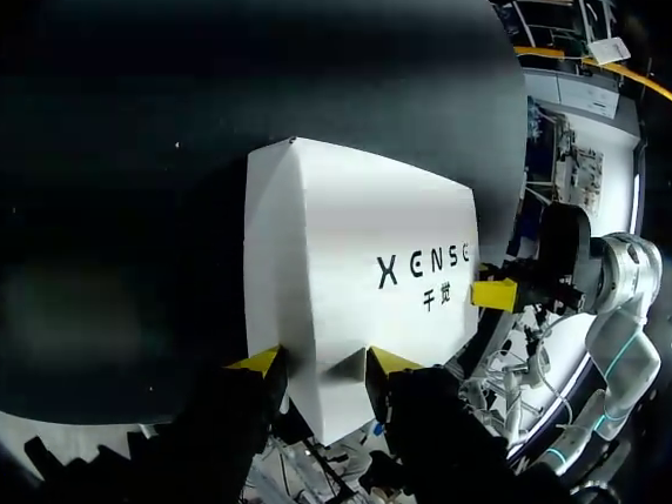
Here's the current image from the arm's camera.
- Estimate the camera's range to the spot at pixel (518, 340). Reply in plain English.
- The z-distance from the camera to the spot at pixel (518, 340) is 310.5 cm.
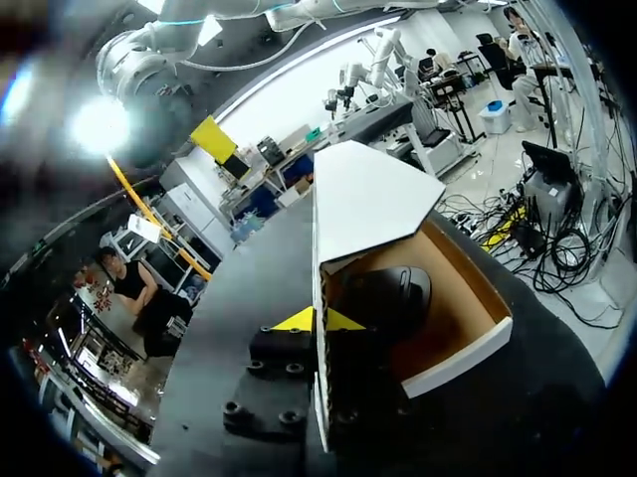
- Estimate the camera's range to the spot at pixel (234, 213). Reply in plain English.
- The z-distance from the camera to the spot at pixel (234, 213) is 463.2 cm.
